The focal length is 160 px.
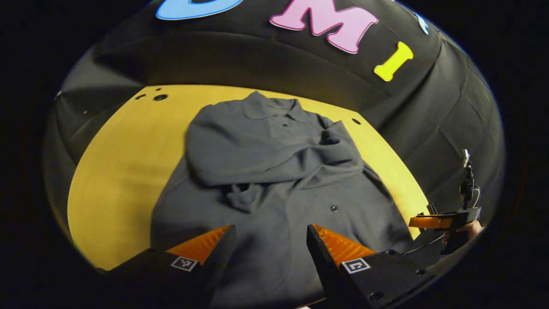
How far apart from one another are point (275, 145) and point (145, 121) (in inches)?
14.72

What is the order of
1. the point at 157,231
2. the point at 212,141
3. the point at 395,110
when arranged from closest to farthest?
the point at 157,231
the point at 212,141
the point at 395,110

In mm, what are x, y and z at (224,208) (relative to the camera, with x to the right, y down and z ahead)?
(-74, 91, 209)

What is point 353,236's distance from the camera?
0.215 m

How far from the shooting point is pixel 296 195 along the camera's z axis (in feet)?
0.843

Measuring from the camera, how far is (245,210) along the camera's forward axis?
20.9 centimetres

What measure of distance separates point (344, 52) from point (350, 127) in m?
0.357

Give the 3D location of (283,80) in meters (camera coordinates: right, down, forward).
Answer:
(0.035, -0.335, 0.554)

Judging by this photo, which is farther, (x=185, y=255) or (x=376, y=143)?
(x=376, y=143)

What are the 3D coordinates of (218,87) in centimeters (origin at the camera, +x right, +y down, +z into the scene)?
(-22.1, -30.3, 52.7)

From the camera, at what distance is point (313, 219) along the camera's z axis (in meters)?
0.231

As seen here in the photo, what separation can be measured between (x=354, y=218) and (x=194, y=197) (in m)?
0.295

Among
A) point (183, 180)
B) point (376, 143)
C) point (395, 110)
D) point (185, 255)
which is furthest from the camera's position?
point (395, 110)

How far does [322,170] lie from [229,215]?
0.618 ft

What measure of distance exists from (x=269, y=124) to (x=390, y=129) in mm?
761

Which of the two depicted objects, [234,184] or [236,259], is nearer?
[236,259]

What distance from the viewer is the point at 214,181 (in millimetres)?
210

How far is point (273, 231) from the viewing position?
19.8cm

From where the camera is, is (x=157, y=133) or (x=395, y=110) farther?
(x=395, y=110)

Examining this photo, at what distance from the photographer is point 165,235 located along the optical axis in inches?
5.59

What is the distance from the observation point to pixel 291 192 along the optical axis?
0.827 ft

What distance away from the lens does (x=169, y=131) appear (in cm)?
30.7

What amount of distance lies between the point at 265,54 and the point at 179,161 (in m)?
0.462
